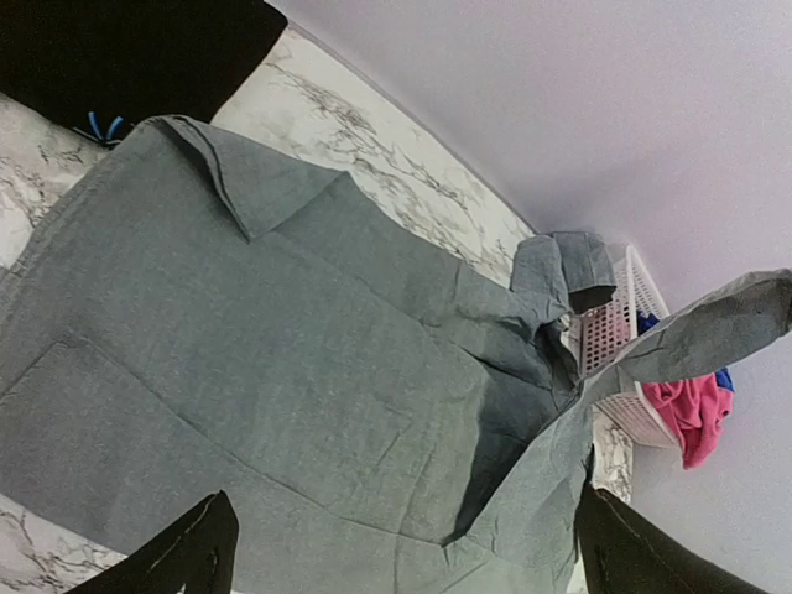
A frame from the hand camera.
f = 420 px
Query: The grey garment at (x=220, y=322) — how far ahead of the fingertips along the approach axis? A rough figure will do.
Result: 17 cm
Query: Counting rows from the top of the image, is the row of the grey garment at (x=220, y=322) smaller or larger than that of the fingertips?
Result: smaller
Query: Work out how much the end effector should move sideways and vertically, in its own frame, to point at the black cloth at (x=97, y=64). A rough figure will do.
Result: left: 21 cm and up: 15 cm
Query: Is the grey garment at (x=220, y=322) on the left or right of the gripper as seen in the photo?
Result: left
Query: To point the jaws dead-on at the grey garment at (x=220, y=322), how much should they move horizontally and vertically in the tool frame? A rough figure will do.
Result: left: 12 cm and down: 3 cm
